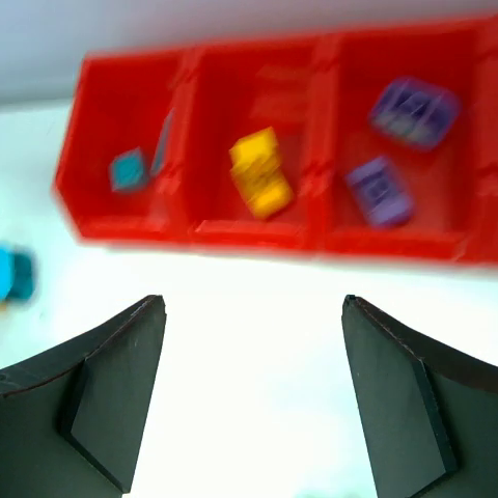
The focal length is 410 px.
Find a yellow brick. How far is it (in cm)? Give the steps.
Location: (260, 171)
Endpoints: (247, 136), (271, 215)
Size in the image = sqrt((271 - 247)**2 + (215 - 136)**2) = 83 px
True size ~ 7.3 cm
Distance = focal length * true size / size in the image = 410 * 7.3 / 83 = 36.1 cm
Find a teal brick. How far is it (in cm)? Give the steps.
Location: (127, 168)
Endpoints: (124, 154), (131, 190)
Size in the image = sqrt((131 - 124)**2 + (190 - 154)**2) = 37 px
True size ~ 3.9 cm
Distance = focal length * true size / size in the image = 410 * 3.9 / 37 = 43.2 cm
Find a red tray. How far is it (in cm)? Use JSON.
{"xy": [327, 249], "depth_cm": 33.3}
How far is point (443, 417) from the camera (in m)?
0.07
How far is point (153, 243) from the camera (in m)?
0.38
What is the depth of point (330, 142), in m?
0.30
